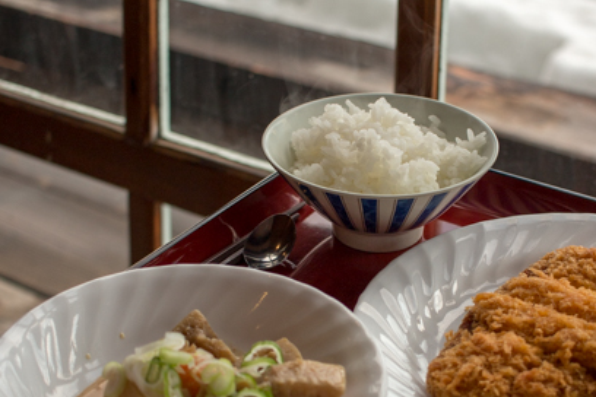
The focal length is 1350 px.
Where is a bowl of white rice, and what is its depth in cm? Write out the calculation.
Location: (380, 162)
Edge pixels: (269, 159), (491, 165)
Apparent size = √((491 − 269)² + (165 − 159)²) = 222 px
Physical size ≈ 12.7 cm
Depth = focal length × physical size ÷ apparent size = 1350 × 12.7 ÷ 222 = 77.2 cm
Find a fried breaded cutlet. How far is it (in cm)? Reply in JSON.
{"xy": [552, 336], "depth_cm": 69.1}
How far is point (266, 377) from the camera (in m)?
0.61
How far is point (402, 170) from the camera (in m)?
0.74
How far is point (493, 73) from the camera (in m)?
1.04
